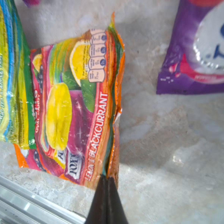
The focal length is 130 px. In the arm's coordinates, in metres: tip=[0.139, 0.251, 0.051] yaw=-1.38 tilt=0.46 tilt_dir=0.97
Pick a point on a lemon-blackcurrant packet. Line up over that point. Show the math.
Lemon-blackcurrant packet: pixel (73, 108)
Going straight down, the gripper lands at: (118, 157)
Offset right in the picture ≈ -0.027 m
Offset up in the picture ≈ 0.052 m
Picture right, in the arm's axes = (cos(yaw), sin(yaw)) = (cos(-1.38), sin(-1.38)) = (0.190, -0.982)
Picture up, in the arm's axes = (-sin(yaw), cos(yaw)) = (0.982, 0.190)
Move = offset right × picture right + offset up × picture up = -0.027 × (0.190, -0.982) + 0.052 × (0.982, 0.190) = (0.046, 0.036) m
New position = tip + move = (0.139, 0.251) + (0.046, 0.036) = (0.185, 0.287) m
Distance to move = √(0.046² + 0.036²) = 0.058 m
Lined up to begin with (within 0.02 m)? 0.058 ≥ 0.02, so no
